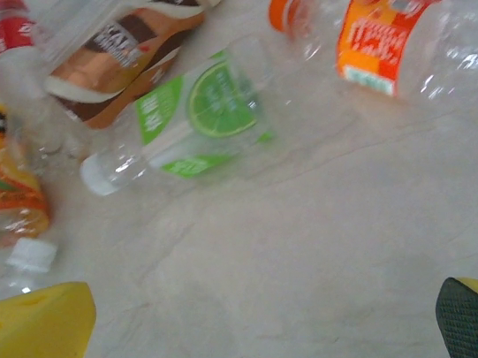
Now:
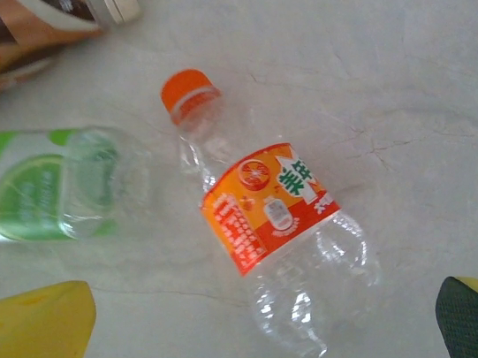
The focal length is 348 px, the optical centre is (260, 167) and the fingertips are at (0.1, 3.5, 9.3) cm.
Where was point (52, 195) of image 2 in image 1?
[229, 84]
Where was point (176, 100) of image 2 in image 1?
[281, 15]
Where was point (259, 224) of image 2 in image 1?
[392, 19]
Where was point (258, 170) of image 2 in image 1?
out of view
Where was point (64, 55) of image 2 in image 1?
[184, 43]
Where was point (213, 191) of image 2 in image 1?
[343, 32]
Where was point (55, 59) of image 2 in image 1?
[180, 47]
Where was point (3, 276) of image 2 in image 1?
[200, 207]
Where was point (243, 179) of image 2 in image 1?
[364, 2]
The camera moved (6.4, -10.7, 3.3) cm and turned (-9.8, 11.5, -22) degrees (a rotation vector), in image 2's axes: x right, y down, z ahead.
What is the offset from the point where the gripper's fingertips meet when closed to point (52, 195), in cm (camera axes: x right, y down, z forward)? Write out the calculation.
Match in image 1: (229, 84)
Lens distortion: small
Corrected for the turn = (229, 84) rotated by (9.8, -11.5, 22) degrees = (203, -5)
Disparity in y = -5 - 195 = -200 px
Pixels from centre = -5 - 167 = -172 px
Depth = (focal length * move down - pixels from centre * move ahead) / disparity = (348 * (-10.7) - (-172) * 3.3) / (-200) = (-3723.6 - (-567.6)) / (-200) = -3156 / (-200) = 15.8 cm
Right of the camera = (x - centre x) * depth / focal length = (52 - 260) * 15.8 / 348 = -9.4 cm
Down from the camera = (y - centre y) * depth / focal length = (195 - 167) * 15.8 / 348 = 1.3 cm
From the fingertips = (right, down, depth) - fingertips = (-9.4, 1.3, 15.8) - (0.1, 3.5, 9.3) = (-9.5, -2.2, 6.5) cm
Is that point where the fingertips would close? no
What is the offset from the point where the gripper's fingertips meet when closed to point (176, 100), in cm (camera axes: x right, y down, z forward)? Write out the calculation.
Match in image 1: (281, 15)
Lens distortion: small
Corrected for the turn = (281, 15) rotated by (9.8, -11.5, 22) degrees = (284, -52)
Disparity in y = -52 - 100 = -152 px
Pixels from centre = -52 - 167 = -219 px
Depth = (focal length * move down - pixels from centre * move ahead) / disparity = (348 * (-10.7) - (-219) * 3.3) / (-152) = (-3723.6 - (-722.7)) / (-152) = -3000.9 / (-152) = 19.7 cm
Right of the camera = (x - centre x) * depth / focal length = (176 - 260) * 19.7 / 348 = -4.8 cm
Down from the camera = (y - centre y) * depth / focal length = (100 - 167) * 19.7 / 348 = -3.8 cm
From the fingertips = (right, down, depth) - fingertips = (-4.8, -3.8, 19.7) - (0.1, 3.5, 9.3) = (-4.9, -7.3, 10.4) cm
Is that point where the fingertips would close? no
